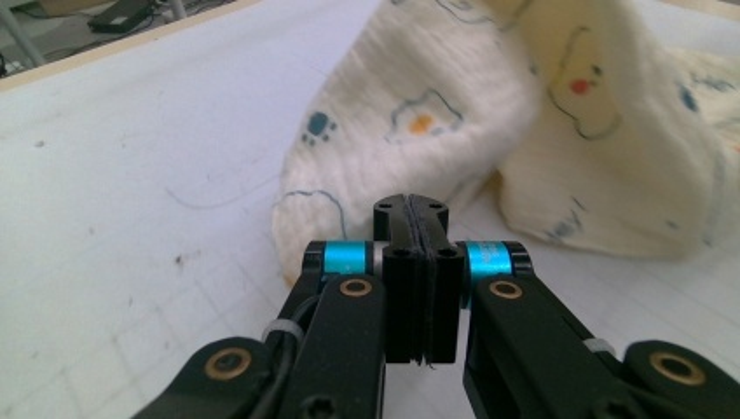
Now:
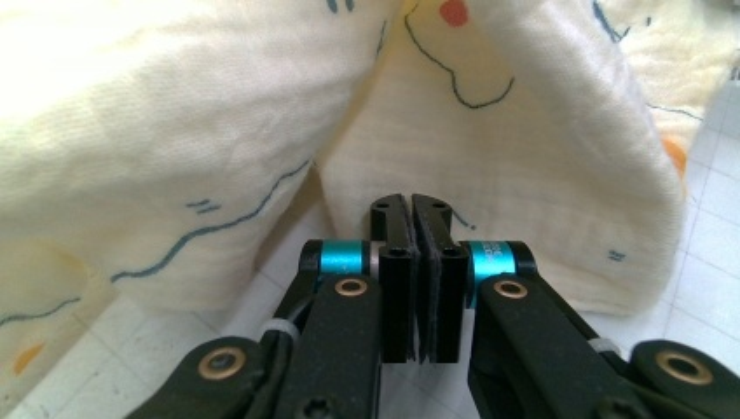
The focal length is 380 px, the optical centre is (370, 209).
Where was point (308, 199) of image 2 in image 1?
[479, 191]
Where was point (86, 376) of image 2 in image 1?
hidden
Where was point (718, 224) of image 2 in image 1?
out of view
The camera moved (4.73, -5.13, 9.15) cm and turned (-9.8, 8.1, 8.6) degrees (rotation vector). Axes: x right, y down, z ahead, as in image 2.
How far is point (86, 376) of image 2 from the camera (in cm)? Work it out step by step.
Match in image 1: hidden, so can't triangulate
Depth by eye ≈ 9.6 cm
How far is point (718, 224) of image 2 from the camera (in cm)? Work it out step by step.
Match in image 1: out of view, so can't triangulate
Depth by eye ≈ 12.1 cm
